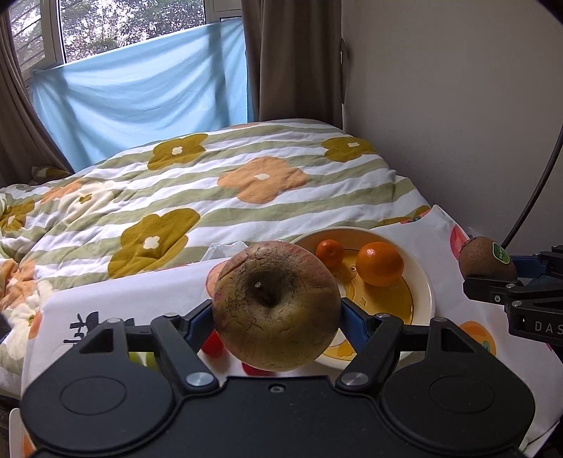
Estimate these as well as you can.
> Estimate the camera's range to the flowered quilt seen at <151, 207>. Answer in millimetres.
roughly 792 mm
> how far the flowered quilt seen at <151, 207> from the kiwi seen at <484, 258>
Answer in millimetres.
roughly 867 mm
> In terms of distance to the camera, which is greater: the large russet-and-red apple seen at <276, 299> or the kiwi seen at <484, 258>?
the kiwi
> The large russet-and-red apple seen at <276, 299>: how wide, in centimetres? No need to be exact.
roughly 6 cm
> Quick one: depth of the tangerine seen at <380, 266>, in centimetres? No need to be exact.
roughly 29 cm
